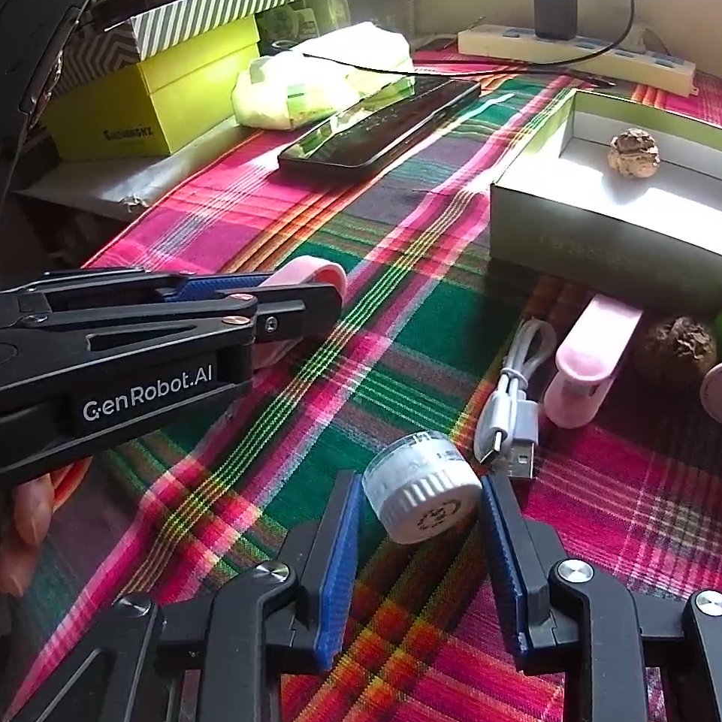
Does the open green box at x=684, y=255 appear somewhere other than right of the photo's centre? Answer in JSON. Answer: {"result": "no"}
If this scene were split into depth-ordered layers for compositing, would the layer for the dark nut at x=676, y=349 sit below the layer for the walnut? Answer in JSON. Answer: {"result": "no"}
If a depth cutoff kept only the closer of the walnut and the dark nut at x=676, y=349, would the walnut be kept? Answer in JSON. Answer: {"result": "no"}
Which has less clearance from the photo's bottom edge, the dark nut at x=676, y=349 or the walnut? Answer in JSON. Answer: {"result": "the dark nut"}
If this image had been mistakenly mirrored left-to-right, on which side of the dark nut at x=676, y=349 would the small white bottle at x=422, y=497 appear, right or left? Answer in JSON. Answer: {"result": "right"}
Rejecting the object shown lower in the frame, which of the walnut or the small white bottle at x=422, y=497 would be chosen? Answer in JSON. Answer: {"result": "the walnut"}
